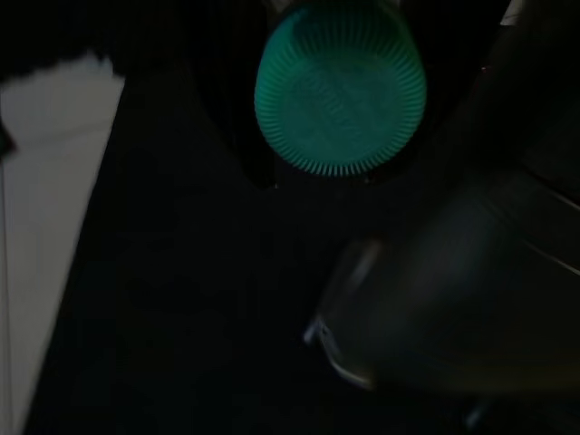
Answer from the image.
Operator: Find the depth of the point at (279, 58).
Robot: Approximately 6.8 centimeters
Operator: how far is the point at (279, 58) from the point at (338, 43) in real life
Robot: Approximately 1.1 centimeters
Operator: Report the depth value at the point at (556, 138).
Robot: Approximately 11.1 centimeters
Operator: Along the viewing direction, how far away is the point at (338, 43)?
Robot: Approximately 6.4 centimeters
